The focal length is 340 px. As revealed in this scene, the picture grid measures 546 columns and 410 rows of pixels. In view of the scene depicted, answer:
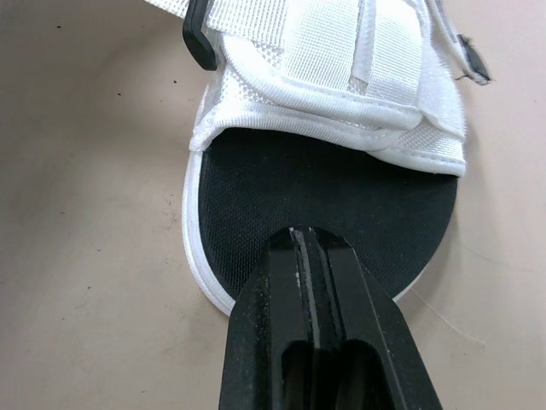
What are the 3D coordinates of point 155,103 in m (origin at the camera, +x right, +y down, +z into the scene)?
(-0.044, -0.038, 0.122)

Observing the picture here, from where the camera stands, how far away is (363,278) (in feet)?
0.227

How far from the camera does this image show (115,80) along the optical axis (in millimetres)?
122

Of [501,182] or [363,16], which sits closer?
[363,16]

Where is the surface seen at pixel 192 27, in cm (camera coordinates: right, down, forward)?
(-2.2, -4.7, 8.7)

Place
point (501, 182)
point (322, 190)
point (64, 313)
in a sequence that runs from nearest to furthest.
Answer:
point (64, 313) < point (322, 190) < point (501, 182)

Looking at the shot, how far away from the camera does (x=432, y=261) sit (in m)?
0.126

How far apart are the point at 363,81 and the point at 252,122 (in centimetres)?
3.6

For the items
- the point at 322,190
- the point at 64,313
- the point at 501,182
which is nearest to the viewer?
the point at 64,313

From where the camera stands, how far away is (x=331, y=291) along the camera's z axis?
0.065 meters

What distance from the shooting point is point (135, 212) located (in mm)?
104

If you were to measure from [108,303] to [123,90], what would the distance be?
7.6 centimetres

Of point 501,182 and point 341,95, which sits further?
point 501,182

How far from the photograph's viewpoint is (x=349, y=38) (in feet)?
0.328

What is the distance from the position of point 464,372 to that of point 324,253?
82 millimetres

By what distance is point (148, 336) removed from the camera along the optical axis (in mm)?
91

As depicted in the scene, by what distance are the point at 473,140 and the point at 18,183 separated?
192mm

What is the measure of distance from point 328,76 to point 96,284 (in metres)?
0.089

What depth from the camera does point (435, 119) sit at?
0.388ft

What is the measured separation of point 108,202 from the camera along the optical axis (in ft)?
0.338

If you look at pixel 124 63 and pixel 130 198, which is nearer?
pixel 130 198

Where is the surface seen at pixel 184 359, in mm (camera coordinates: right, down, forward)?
(-25, 42, 92)

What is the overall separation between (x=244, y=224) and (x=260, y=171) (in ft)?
0.060
